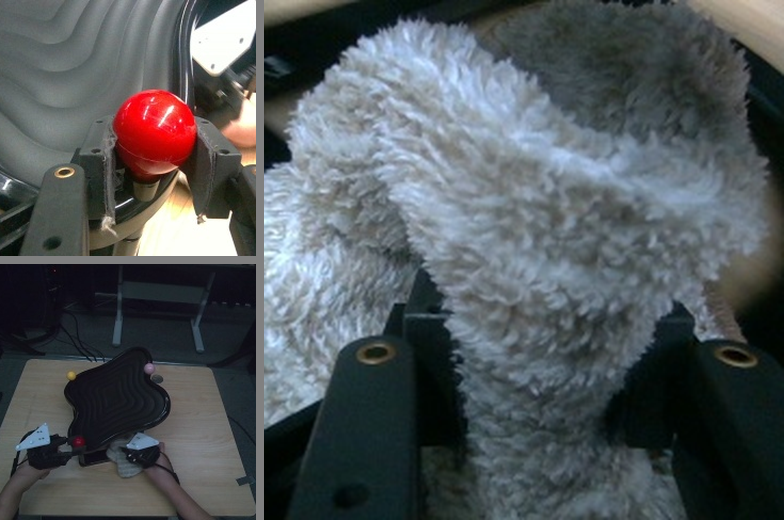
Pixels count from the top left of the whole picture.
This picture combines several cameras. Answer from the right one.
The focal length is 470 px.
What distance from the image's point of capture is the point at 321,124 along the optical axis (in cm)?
8.6

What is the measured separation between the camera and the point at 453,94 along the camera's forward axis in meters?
0.075

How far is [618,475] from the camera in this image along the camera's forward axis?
0.265 feet

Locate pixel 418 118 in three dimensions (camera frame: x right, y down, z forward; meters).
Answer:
(-0.017, -0.023, 0.075)

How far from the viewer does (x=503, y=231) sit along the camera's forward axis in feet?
0.228

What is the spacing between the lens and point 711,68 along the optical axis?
85 mm

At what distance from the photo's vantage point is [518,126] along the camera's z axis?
2.88 inches

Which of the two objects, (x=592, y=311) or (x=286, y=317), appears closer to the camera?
(x=592, y=311)

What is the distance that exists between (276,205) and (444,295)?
0.049 meters

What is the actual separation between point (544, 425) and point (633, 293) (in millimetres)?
25

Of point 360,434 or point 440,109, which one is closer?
point 360,434

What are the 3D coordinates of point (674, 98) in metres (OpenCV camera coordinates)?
(0.026, -0.028, 0.083)

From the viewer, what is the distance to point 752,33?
308 millimetres

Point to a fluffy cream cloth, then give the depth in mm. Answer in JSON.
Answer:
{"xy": [542, 250], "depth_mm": 69}

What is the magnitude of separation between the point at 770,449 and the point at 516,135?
0.052m

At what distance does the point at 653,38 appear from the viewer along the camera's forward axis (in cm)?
8.6

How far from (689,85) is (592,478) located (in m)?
0.069

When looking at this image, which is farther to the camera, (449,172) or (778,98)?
(778,98)
